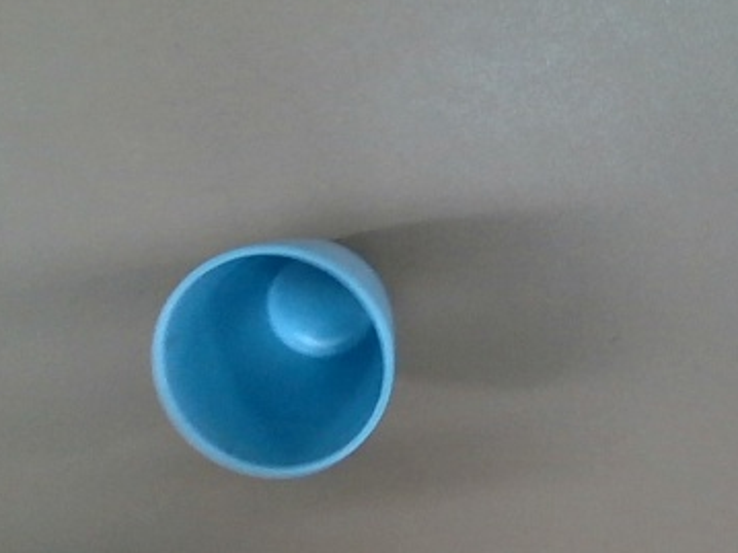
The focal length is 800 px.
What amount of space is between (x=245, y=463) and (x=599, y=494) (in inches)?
7.07

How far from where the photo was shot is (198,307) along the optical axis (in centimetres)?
28.9

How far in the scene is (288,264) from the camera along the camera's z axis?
1.198 ft

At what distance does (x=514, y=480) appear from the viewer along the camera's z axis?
1.204ft

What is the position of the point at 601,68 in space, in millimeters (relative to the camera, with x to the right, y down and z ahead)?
(97, -86, 337)

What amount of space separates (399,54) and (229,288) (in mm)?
121

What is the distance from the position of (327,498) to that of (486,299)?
0.123 m

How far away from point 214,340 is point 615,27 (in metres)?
0.207

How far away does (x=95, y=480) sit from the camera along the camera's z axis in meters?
0.387

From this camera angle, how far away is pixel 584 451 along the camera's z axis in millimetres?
362

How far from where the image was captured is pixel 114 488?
387 mm

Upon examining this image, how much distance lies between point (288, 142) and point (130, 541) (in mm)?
210

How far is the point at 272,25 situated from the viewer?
13.71 inches

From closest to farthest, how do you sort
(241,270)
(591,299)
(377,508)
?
1. (241,270)
2. (591,299)
3. (377,508)

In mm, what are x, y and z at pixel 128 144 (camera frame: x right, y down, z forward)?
(-104, -56, 362)

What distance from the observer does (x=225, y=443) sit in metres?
0.282

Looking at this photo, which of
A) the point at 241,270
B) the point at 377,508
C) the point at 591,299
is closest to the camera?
the point at 241,270

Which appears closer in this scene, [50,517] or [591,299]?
[591,299]

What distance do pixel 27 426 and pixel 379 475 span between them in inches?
6.72

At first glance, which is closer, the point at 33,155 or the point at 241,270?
the point at 241,270

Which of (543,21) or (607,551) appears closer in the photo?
(543,21)

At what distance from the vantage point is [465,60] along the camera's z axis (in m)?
0.342

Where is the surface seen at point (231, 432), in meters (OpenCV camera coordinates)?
(-0.050, 0.057, 0.288)
